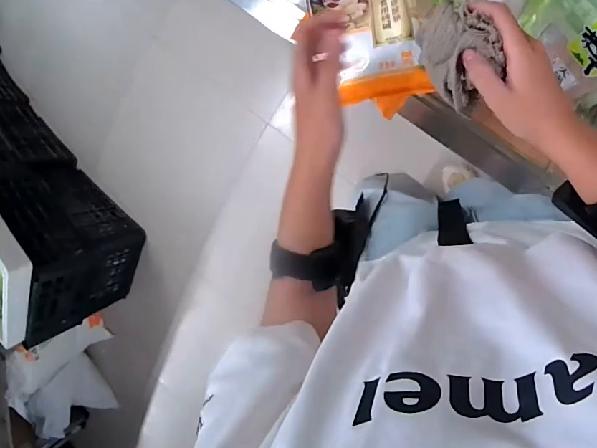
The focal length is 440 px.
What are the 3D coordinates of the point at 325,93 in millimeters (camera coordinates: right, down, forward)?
(18, -99, 329)

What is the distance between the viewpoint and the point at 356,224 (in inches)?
16.44

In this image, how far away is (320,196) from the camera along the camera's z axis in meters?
0.36

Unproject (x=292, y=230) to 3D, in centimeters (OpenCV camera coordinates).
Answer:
(-0.5, 0.5, 36.6)

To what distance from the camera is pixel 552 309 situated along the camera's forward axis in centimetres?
22.5

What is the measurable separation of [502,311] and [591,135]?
15.5 cm

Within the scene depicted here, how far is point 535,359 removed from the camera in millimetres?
200

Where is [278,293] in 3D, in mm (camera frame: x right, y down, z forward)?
(-19, 59, 374)

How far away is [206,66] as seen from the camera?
4.064ft

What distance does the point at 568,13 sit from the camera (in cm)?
37.4

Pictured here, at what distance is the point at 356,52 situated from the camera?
436mm

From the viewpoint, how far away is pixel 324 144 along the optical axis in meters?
0.34

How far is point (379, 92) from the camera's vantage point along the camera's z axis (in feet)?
1.43
